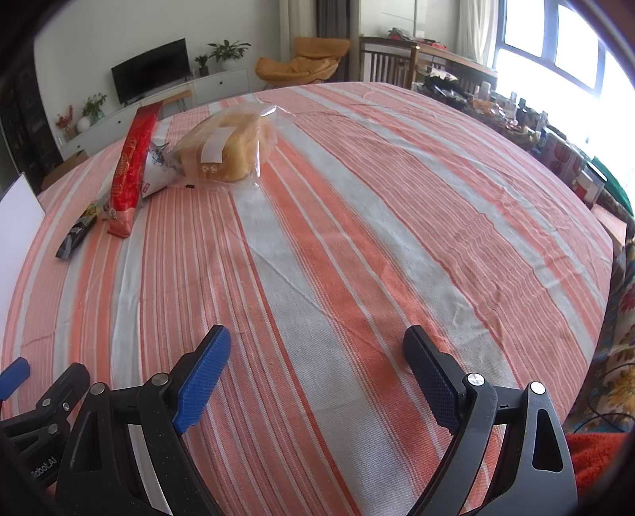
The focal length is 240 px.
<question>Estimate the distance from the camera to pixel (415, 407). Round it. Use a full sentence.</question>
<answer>Relative to the camera, pixel (415, 407) sits at a depth of 0.09 meters.</answer>
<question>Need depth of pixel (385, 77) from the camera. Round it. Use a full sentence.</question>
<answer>Seen from the camera, pixel (385, 77) lies at a depth of 1.62 meters.</answer>
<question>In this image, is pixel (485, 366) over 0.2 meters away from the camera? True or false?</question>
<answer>False.</answer>
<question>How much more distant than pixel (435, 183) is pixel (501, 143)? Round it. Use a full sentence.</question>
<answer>The depth offset of pixel (501, 143) relative to pixel (435, 183) is 0.11 meters.</answer>
